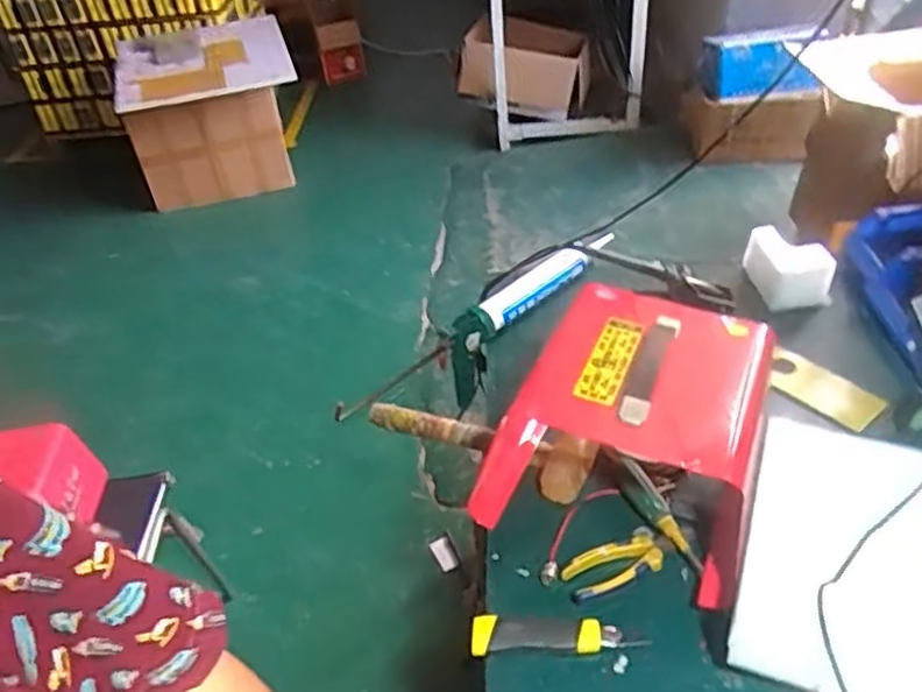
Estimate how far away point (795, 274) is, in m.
1.050
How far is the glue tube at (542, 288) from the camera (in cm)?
113.6
